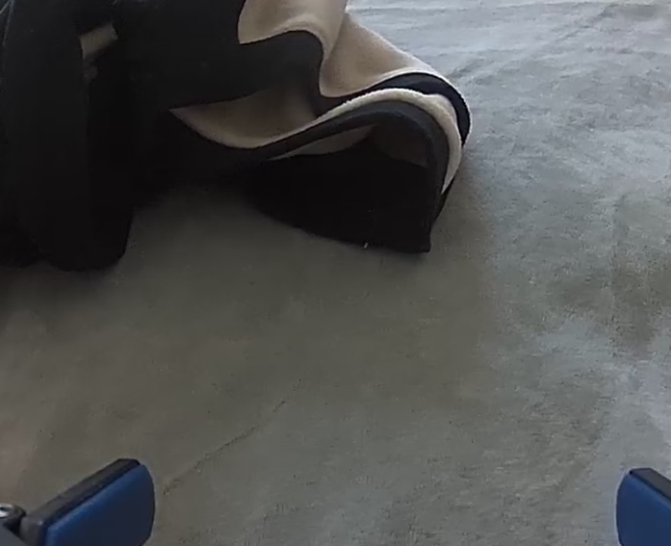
Compute the depth of the spot at (414, 309) in camera coordinates. No need to be exact. 20 centimetres
Tell me the distance from the camera to the spot at (259, 110). No need to be exact. 23 centimetres
Is the spot at (618, 371) farther from the camera than the spot at (372, 54), or is it the other way around? the spot at (372, 54)
So how far is the spot at (477, 381) from the spot at (176, 185)? No need to be exact. 13 centimetres
Which is more close to camera, the spot at (453, 100) or the spot at (477, 381)? the spot at (477, 381)
How far does the camera sit from the spot at (176, 185)? No need to be exact. 25 centimetres
